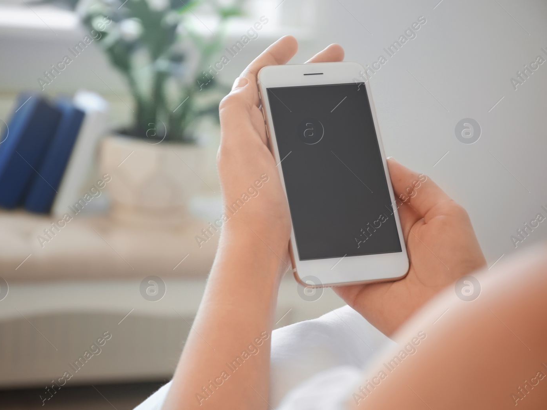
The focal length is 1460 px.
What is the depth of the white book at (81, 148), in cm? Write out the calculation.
Edges: (92, 91), (68, 213)
Physical span parallel to the image plane ≈ 10.4 cm
Span in pixels = √((92 − 68)² + (213 − 91)²) = 124 px
Depth = focal length × physical span / span in pixels = 1460 × 10.4 / 124 = 122.5 cm
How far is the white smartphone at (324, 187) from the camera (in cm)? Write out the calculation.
Edges: (311, 62), (354, 284)
Physical span parallel to the image plane ≈ 12.4 cm
Span in pixels = √((354 − 311)² + (284 − 62)²) = 226 px
Depth = focal length × physical span / span in pixels = 1460 × 12.4 / 226 = 80.1 cm
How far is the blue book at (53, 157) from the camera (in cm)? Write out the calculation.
Edges: (71, 102), (36, 212)
Physical span parallel to the image plane ≈ 9.6 cm
Span in pixels = √((71 − 36)² + (212 − 102)²) = 115 px
Depth = focal length × physical span / span in pixels = 1460 × 9.6 / 115 = 121.9 cm
